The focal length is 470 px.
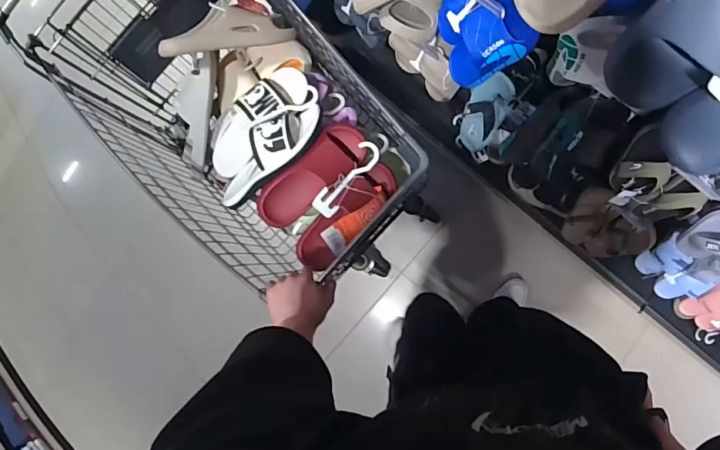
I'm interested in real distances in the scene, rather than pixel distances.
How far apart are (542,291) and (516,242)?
0.184 m

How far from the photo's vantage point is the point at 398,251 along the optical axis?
147.5 cm

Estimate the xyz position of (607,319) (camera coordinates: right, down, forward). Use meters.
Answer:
(0.817, 0.351, 1.429)

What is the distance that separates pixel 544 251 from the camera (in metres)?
1.413

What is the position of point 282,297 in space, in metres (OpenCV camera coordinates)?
(-0.122, 0.113, 0.719)

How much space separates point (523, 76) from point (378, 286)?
31.09 inches

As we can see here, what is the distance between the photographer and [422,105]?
1353mm

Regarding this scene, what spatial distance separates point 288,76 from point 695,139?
73.3cm

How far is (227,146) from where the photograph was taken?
92.7 centimetres

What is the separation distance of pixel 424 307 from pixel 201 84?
0.653 m

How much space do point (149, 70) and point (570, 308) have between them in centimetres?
139.4

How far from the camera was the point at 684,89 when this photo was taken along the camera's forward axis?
409mm

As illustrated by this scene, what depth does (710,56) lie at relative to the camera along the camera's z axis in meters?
0.319

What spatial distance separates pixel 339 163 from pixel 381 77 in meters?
0.693

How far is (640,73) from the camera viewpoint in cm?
43.5

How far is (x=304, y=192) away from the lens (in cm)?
82.5

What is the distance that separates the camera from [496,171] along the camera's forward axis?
1360mm

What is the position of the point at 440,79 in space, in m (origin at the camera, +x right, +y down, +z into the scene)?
(0.186, -0.342, 1.059)
